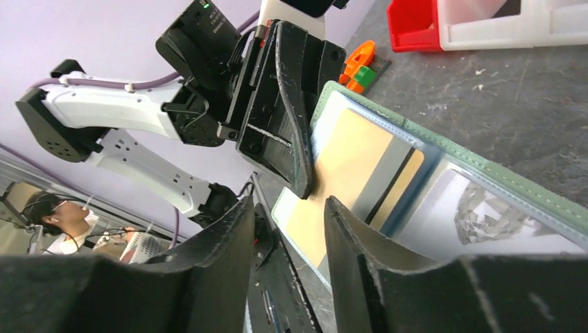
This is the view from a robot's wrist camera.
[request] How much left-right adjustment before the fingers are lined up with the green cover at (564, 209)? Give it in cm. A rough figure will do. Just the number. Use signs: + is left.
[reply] -9
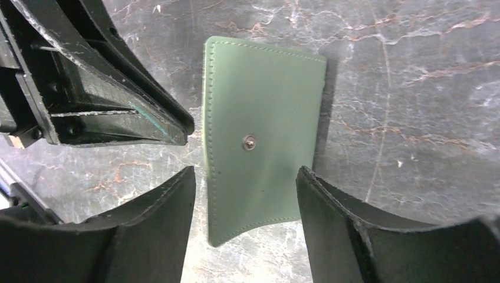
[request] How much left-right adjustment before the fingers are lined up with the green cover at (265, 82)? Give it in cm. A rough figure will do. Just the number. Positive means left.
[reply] -1
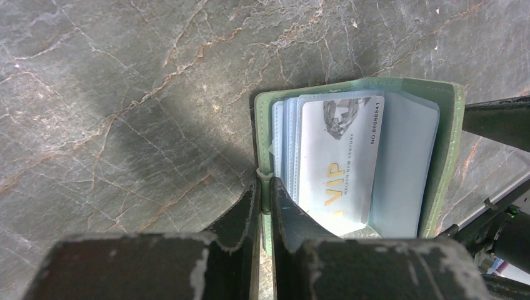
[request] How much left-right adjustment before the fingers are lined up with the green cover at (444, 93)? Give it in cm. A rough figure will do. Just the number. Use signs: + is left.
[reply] -8
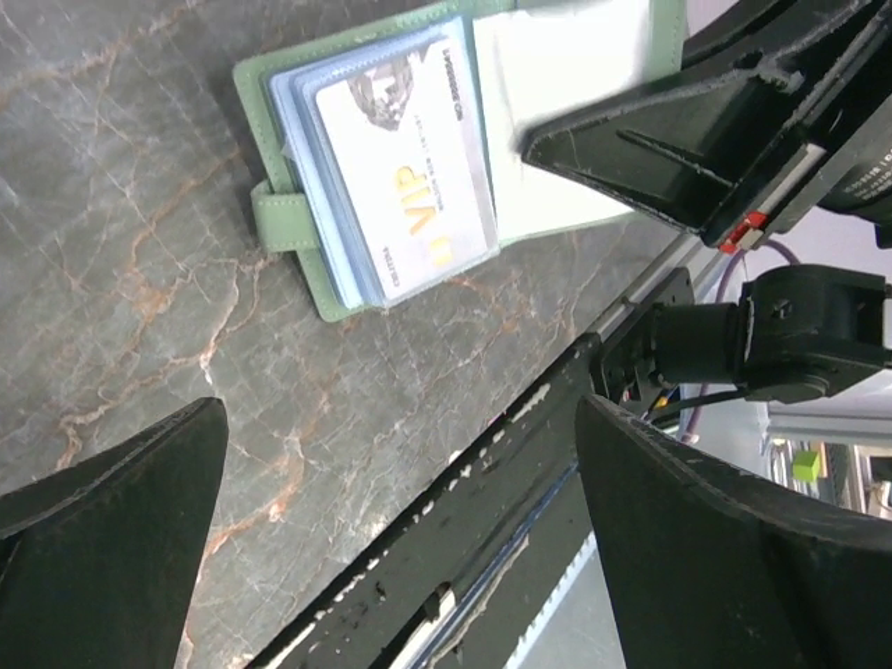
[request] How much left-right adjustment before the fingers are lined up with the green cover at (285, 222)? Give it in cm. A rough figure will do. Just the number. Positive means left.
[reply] 4
